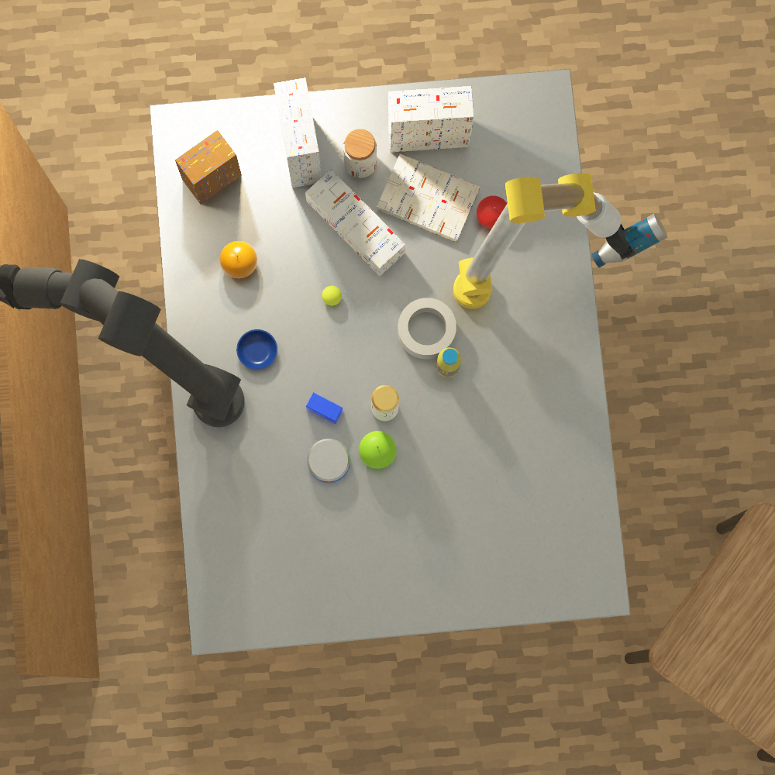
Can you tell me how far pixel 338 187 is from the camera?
390.4 centimetres

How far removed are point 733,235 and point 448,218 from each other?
1110mm

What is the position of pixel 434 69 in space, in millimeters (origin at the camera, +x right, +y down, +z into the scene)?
(116, -786, 4848)

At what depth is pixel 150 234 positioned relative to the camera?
15.681 ft

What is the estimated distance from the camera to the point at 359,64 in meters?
4.849

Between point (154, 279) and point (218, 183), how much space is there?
882 mm

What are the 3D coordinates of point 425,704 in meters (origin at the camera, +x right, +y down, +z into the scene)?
(0.090, 0.746, 4.609)

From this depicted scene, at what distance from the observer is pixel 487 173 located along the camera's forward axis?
13.083 ft

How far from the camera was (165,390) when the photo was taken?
15.487 ft

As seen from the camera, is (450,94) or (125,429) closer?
(450,94)

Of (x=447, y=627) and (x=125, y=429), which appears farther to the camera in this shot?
(x=125, y=429)

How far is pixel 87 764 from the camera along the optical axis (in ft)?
15.036

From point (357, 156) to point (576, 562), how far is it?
908mm

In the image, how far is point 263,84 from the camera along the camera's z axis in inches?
190.54

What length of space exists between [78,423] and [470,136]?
1.292 metres

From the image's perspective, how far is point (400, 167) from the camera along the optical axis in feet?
12.999

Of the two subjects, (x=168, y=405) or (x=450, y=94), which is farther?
(x=168, y=405)
